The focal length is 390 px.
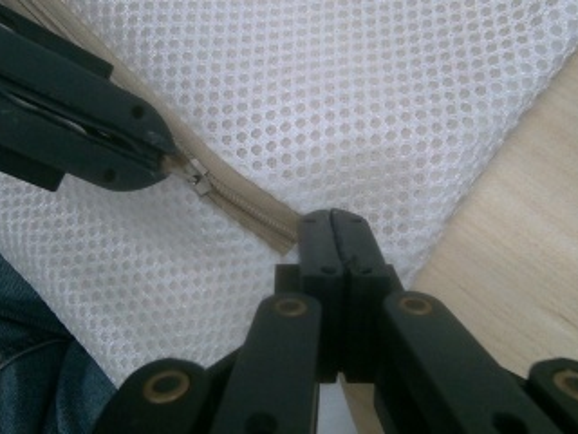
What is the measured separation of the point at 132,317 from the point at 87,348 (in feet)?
0.059

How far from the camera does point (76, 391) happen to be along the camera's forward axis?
21.1 cm

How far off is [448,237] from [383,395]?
57 millimetres

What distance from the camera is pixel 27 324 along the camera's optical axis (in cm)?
23.4

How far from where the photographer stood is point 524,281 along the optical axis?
105 mm

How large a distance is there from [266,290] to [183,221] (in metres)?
0.032

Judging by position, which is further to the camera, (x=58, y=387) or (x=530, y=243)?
(x=58, y=387)

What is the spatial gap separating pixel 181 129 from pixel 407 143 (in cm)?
6.6

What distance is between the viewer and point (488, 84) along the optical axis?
10.7 centimetres

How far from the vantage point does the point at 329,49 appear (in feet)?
0.382

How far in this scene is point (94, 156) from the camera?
0.084 m

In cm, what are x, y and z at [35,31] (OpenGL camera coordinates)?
(-5.4, 3.9, -8.3)

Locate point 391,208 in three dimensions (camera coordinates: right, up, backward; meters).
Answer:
(0.028, 0.002, -0.107)

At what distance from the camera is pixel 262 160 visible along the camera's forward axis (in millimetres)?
114

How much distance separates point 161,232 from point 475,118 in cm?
9.5

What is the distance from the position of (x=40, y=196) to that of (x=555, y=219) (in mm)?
150

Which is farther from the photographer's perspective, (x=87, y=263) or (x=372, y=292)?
(x=87, y=263)

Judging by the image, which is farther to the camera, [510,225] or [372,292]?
[510,225]

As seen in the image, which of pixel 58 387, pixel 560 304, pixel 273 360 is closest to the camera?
pixel 273 360

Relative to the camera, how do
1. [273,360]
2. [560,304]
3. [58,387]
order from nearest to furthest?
1. [273,360]
2. [560,304]
3. [58,387]

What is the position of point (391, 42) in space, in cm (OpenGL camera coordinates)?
(3.0, 5.1, -11.4)

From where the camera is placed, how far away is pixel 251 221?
0.370 feet

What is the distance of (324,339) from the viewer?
0.070 metres
